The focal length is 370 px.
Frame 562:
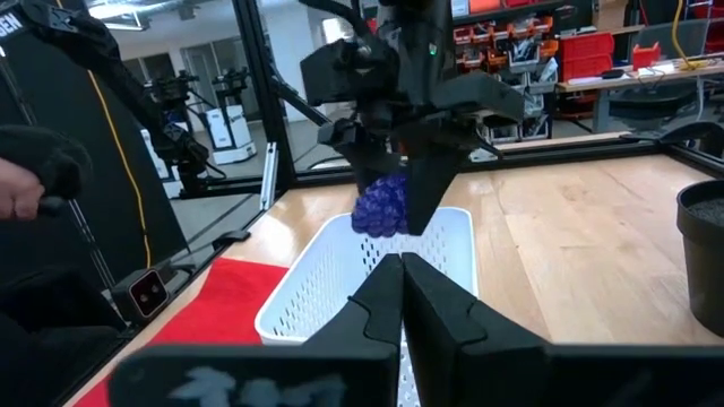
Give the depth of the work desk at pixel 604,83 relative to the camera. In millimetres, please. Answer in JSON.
{"estimate_mm": 1922}
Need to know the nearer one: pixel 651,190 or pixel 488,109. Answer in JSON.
{"estimate": "pixel 488,109"}
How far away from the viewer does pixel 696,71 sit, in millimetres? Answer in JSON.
{"estimate_mm": 1838}
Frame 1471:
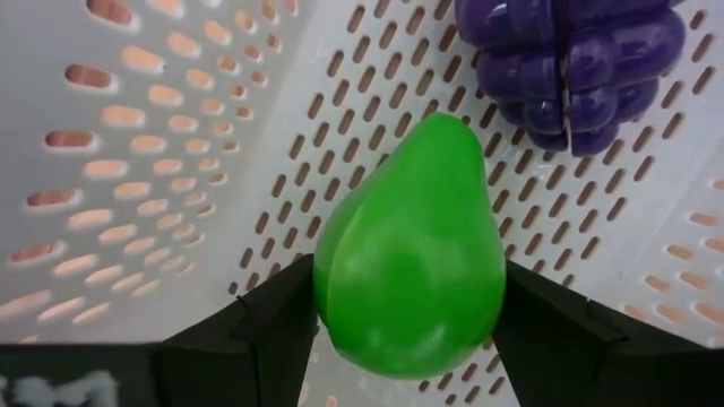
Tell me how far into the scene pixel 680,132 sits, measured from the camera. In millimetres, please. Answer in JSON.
{"estimate_mm": 111}
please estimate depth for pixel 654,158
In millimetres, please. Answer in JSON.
{"estimate_mm": 113}
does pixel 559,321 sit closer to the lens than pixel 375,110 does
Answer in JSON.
{"estimate": true}
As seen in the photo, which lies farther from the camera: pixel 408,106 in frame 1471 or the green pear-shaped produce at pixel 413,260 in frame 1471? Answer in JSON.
{"estimate": "pixel 408,106 in frame 1471"}
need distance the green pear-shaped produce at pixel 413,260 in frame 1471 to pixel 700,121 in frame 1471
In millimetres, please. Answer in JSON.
{"estimate_mm": 105}
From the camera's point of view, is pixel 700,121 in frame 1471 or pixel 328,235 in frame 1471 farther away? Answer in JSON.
{"estimate": "pixel 700,121 in frame 1471"}
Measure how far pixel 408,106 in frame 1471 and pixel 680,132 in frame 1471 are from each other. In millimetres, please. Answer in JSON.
{"estimate_mm": 83}
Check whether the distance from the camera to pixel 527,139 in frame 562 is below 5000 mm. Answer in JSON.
{"estimate": true}
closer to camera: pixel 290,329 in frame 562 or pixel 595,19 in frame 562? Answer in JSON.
{"estimate": "pixel 290,329 in frame 562"}
